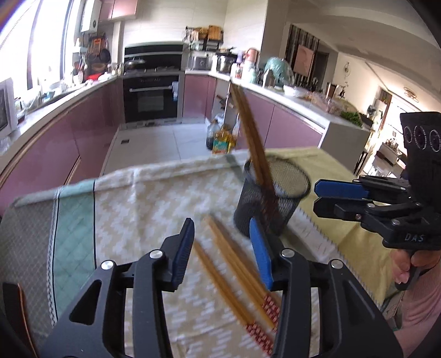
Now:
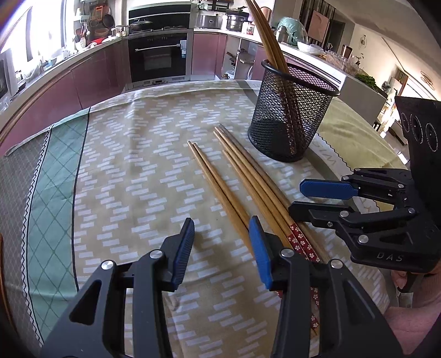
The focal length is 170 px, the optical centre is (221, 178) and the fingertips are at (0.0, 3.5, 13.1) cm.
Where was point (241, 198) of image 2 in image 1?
[228, 279]
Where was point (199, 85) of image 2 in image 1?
[191, 165]
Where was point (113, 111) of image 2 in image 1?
[117, 192]
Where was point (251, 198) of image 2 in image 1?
[236, 278]
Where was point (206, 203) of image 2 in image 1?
[203, 283]
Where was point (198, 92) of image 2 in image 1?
[190, 174]
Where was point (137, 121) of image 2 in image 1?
[139, 207]
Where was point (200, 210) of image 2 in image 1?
[199, 288]
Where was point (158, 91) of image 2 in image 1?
[154, 172]
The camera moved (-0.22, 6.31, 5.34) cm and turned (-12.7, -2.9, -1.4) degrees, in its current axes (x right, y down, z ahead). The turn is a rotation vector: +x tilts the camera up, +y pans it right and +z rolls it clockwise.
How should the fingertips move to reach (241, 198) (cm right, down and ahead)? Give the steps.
Match in image 1: (228, 279)
Lens distortion: too large to triangulate
Depth ≈ 15.2 cm
Right of the camera = (x - centre x) × depth / focal length = (241 - 221) × 15.2 / 170 = 1.8 cm
Down from the camera = (y - centre y) × depth / focal length = (198 - 178) × 15.2 / 170 = 1.8 cm
From the fingertips = (right, down, depth) - fingertips = (1.8, 1.8, 15.2) - (0.0, 3.5, 13.1) = (1.8, -1.7, 2.1) cm
Would closing now pinch that exact spot? no
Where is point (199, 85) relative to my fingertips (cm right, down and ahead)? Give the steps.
Match in image 1: (191, 165)
Lens distortion: too large to triangulate
Depth ≈ 26.4 cm
Right of the camera ≈ -3.8 cm
Down from the camera ≈ -16.2 cm
From the fingertips = (right, down, depth) - fingertips = (-3.8, -16.2, 26.4) - (0.0, 3.5, 13.1) = (-3.8, -19.7, 13.3) cm
Would closing now pinch that exact spot? no
